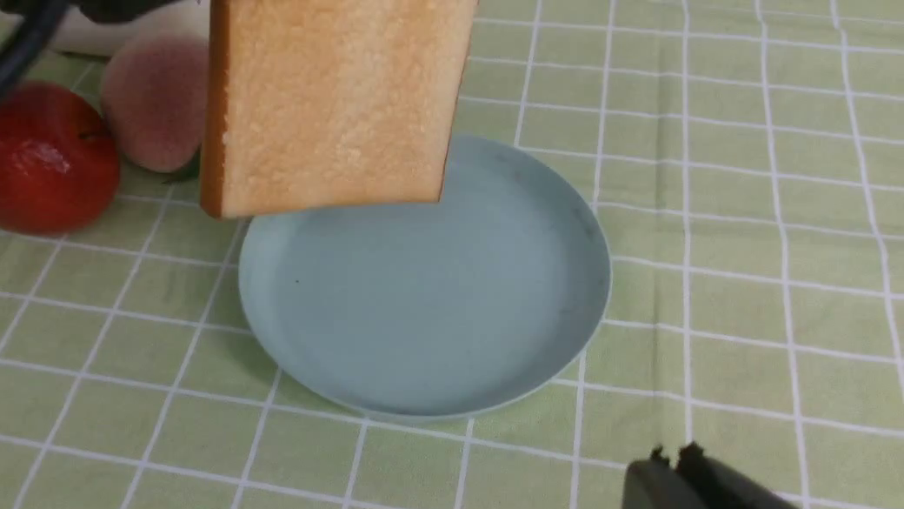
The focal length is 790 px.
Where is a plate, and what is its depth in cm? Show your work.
Position in the image: (427, 305)
Edges: (270, 356), (597, 222)
Span in the image = sqrt((597 - 270)**2 + (356 - 222)**2) = 353 px
True span ~ 18.4 cm
Depth = focal length * true span / span in the image = 790 * 18.4 / 353 = 41.2 cm
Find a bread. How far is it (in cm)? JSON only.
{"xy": [334, 70], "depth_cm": 27.1}
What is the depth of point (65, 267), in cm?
43.9
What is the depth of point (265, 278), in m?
0.414
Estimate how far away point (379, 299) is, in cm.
40.8
